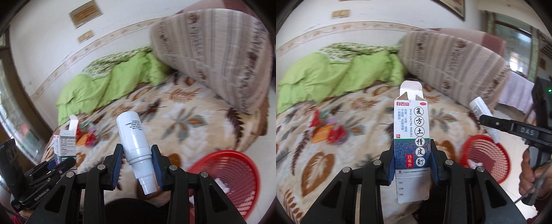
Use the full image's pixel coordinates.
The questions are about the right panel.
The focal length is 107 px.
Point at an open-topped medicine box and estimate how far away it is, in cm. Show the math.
Position in the image: (412, 134)
Endpoints: (393, 142), (430, 140)
Size in pixels = √((430 - 393)² + (142 - 140)²) = 37 px
Real size ≈ 3.5 cm
Depth = focal length × real size / size in pixels = 107 × 3.5 / 37 = 10.1 cm
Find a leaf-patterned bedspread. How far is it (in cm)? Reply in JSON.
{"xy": [358, 110], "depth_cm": 44.0}
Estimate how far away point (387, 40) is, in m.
0.901
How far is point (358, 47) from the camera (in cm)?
65.5
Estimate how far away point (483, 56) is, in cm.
35.8
